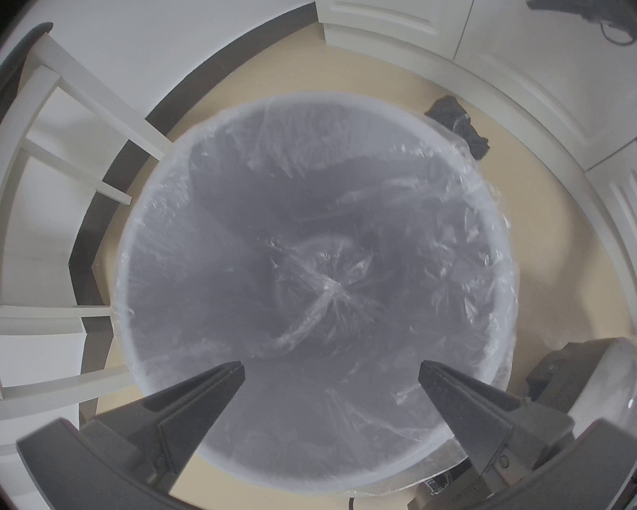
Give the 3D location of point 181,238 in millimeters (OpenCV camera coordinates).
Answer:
(-101, -13, 128)

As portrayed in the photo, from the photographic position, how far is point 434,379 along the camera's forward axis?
0.226ft

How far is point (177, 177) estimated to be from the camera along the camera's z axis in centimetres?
10.9

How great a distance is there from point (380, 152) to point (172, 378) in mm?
198

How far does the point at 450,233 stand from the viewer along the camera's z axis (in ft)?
0.316

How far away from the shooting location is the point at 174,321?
123 millimetres

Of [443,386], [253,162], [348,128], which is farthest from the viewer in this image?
[253,162]

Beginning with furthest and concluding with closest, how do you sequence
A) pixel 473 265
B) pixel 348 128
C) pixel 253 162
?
pixel 253 162 > pixel 348 128 > pixel 473 265

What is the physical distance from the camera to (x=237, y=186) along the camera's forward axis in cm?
14.1

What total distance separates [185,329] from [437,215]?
19.1cm

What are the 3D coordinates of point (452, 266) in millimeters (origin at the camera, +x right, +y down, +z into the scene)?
(77, 5, 98)

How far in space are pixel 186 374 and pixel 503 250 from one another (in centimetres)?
20.3

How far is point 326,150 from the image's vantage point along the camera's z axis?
4.83 inches

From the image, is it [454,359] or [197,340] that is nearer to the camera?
[454,359]

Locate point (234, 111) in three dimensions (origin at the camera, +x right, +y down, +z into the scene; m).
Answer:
(-0.055, -0.094, 0.107)

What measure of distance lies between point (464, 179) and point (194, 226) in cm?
17.4

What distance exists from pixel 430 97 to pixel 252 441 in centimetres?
65.4

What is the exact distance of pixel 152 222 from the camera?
0.354ft

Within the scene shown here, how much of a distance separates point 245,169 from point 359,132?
8.2 centimetres

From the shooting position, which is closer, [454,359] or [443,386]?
[443,386]

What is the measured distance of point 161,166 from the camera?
0.348ft

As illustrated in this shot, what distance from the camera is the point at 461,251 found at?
0.090 meters

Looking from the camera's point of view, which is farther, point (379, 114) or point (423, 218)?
point (423, 218)
